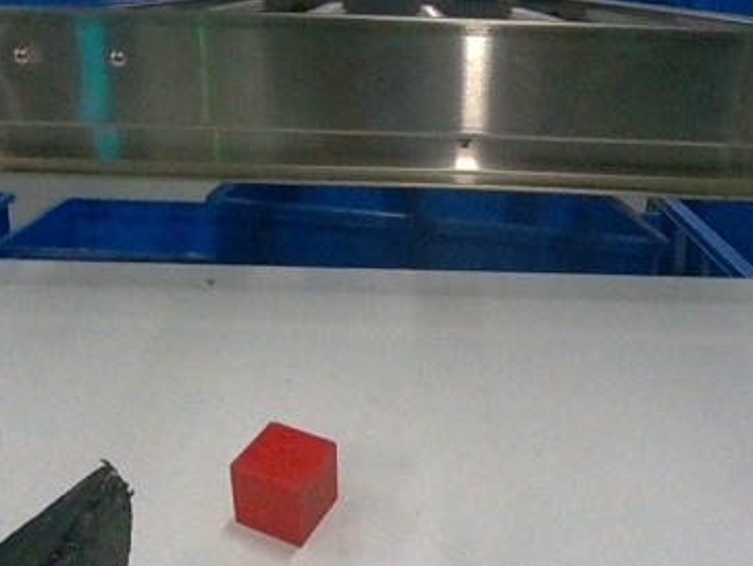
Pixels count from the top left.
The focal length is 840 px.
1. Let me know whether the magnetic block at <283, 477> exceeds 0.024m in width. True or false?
True.
